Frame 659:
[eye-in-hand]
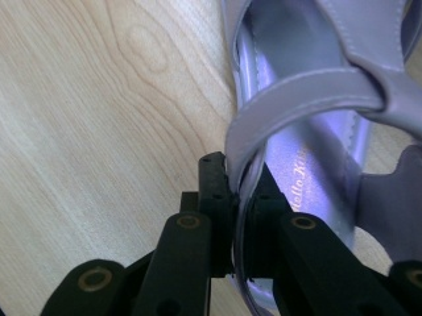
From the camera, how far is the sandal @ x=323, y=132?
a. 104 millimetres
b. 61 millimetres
a
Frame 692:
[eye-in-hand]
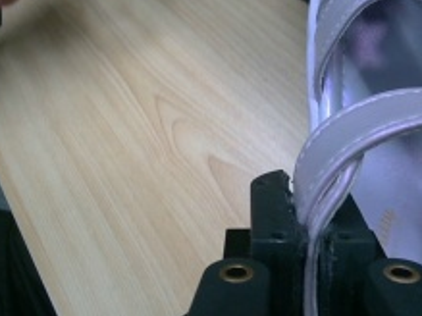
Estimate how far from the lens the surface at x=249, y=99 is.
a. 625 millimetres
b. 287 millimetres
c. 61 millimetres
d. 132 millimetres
b
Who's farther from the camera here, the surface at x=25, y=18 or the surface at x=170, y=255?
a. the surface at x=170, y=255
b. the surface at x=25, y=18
b
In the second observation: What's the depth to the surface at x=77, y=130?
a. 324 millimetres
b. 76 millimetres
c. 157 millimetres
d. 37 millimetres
a
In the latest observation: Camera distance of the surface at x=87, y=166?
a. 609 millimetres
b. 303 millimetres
b
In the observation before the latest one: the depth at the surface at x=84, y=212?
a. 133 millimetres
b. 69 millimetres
a
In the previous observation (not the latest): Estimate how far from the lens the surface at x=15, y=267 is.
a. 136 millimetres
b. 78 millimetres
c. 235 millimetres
a
